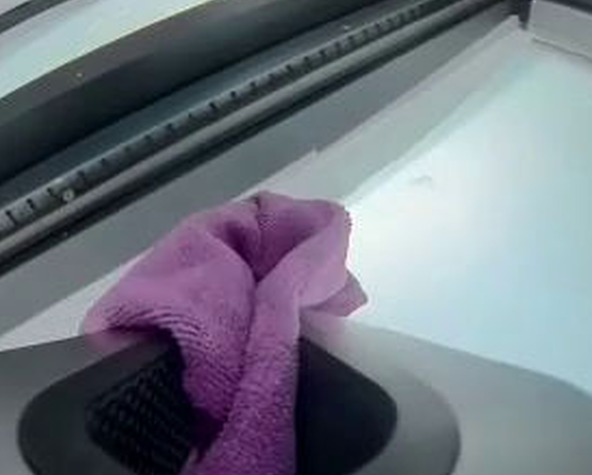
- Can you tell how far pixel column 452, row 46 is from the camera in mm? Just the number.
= 273
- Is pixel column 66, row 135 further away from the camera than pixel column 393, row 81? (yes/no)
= No.
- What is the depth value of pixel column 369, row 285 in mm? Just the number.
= 197
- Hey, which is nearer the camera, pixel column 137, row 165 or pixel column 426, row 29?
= pixel column 137, row 165
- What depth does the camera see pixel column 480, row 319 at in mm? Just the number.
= 176
